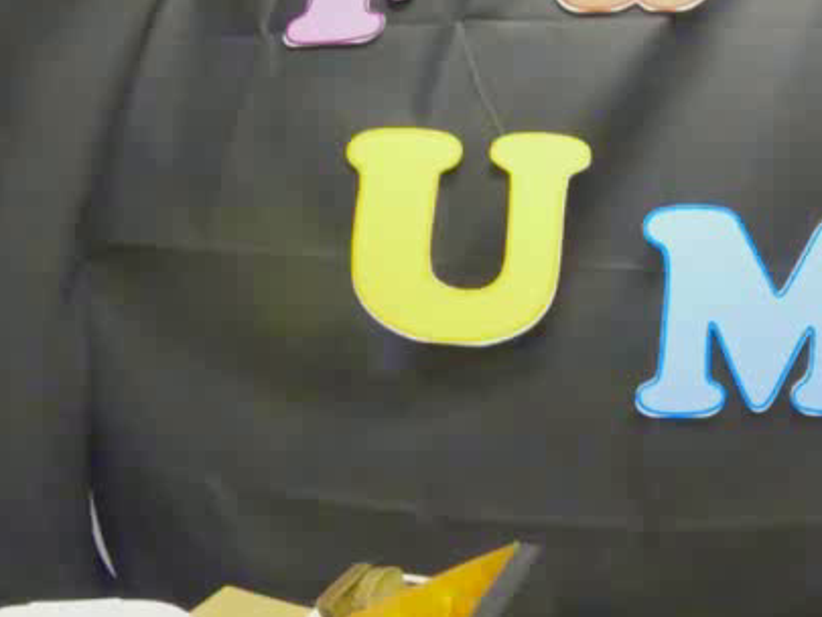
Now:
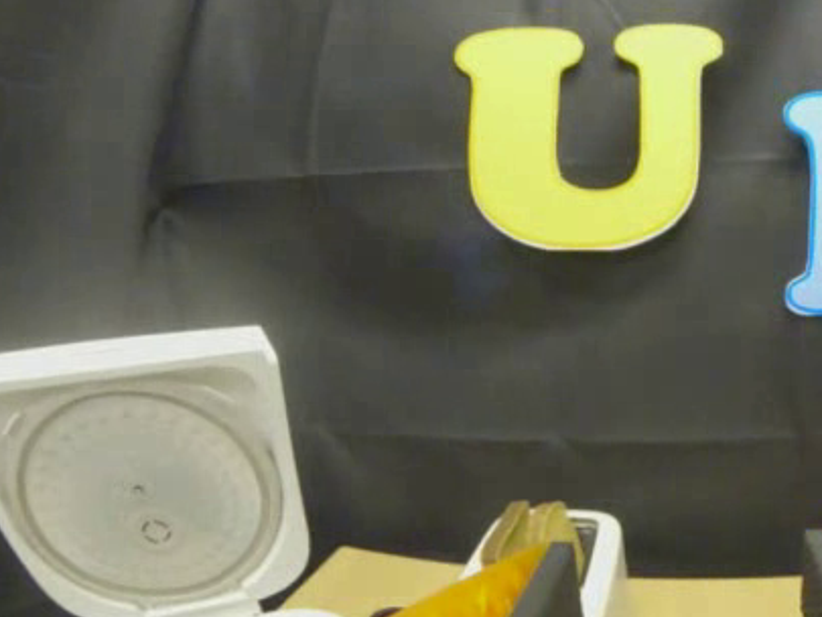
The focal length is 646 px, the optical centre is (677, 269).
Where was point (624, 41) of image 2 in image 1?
[499, 147]
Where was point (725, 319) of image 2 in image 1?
[581, 414]
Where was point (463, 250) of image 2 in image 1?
[348, 330]
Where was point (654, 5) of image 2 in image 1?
[534, 109]
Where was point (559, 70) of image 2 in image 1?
[438, 171]
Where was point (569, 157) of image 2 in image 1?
[441, 256]
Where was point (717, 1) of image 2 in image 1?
[593, 108]
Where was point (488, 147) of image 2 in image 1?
[369, 240]
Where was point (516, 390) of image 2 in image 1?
[384, 465]
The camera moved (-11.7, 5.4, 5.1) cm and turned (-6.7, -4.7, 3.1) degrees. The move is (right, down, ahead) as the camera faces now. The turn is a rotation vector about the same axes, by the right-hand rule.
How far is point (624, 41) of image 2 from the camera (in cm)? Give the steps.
In image 1: (499, 147)
Lens distortion: too large to triangulate
Depth ≈ 80.3 cm
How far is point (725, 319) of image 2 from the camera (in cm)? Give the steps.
In image 1: (581, 414)
Lens distortion: too large to triangulate
Depth ≈ 81.8 cm
